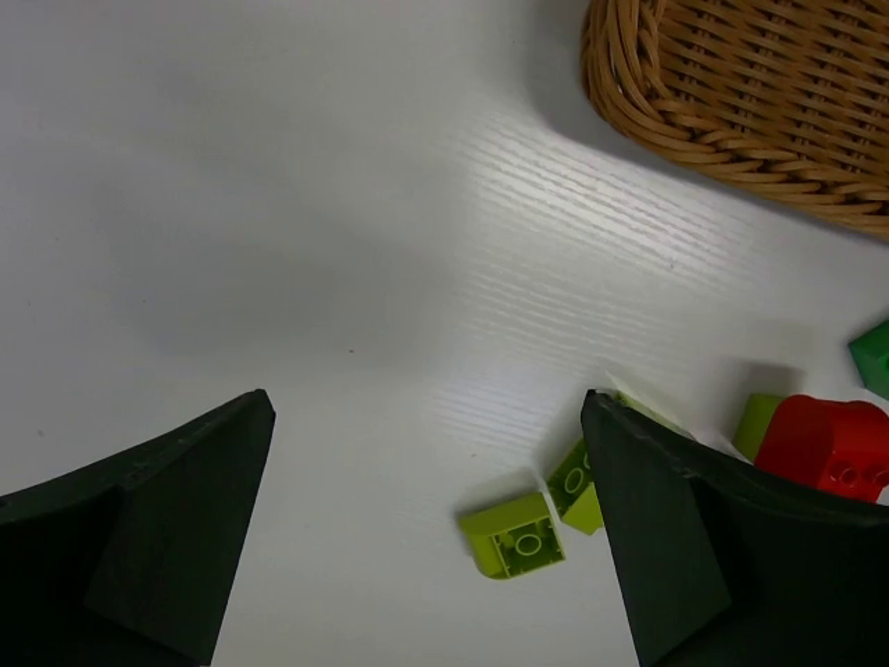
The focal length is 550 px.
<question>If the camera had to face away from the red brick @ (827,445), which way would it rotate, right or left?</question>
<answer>Left</answer>
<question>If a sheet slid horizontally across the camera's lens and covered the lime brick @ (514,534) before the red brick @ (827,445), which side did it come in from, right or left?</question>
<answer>Left</answer>
